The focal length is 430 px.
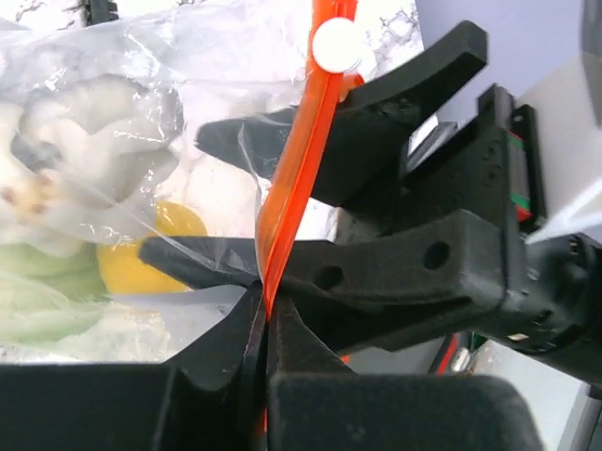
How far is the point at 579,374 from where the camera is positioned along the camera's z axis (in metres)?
0.17

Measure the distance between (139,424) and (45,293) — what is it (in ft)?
1.04

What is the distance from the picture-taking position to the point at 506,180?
116 millimetres

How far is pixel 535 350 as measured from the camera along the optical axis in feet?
0.53

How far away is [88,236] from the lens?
302 millimetres

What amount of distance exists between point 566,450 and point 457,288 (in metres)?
2.63

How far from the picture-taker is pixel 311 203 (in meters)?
0.52

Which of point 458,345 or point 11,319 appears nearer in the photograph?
point 11,319

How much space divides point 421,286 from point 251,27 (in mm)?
379

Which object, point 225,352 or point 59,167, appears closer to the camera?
point 225,352

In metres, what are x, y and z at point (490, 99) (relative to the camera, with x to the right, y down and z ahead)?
(0.063, -0.042, 0.145)

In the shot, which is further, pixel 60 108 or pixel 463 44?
pixel 60 108

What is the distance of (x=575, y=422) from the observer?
83.74 inches

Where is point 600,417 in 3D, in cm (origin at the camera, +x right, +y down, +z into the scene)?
(145.2, 93.5, 205.4)

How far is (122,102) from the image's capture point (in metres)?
0.33

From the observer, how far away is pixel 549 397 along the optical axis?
7.411ft

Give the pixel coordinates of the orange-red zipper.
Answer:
(294, 163)

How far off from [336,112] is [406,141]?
31mm
